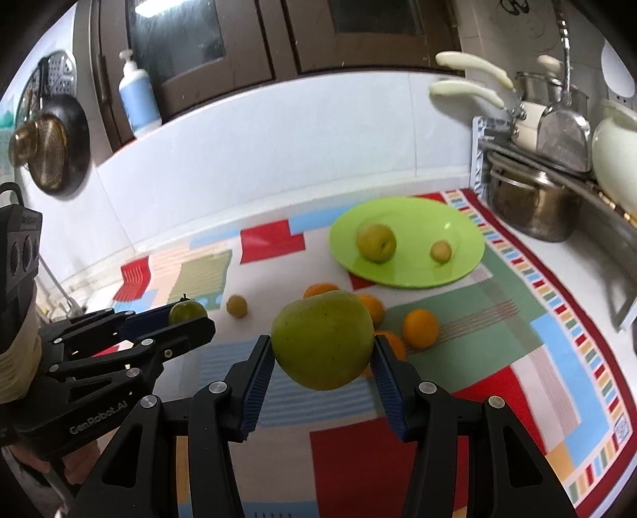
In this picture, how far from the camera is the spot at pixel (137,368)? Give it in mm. 79 millimetres
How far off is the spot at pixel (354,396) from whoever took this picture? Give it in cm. 18.7 centimetres
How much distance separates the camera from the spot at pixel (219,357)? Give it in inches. 9.4 inches
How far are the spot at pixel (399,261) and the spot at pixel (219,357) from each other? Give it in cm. 24.4 centimetres
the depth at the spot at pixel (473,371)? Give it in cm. 17.7 centimetres
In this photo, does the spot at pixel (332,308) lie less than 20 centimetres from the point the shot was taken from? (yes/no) yes
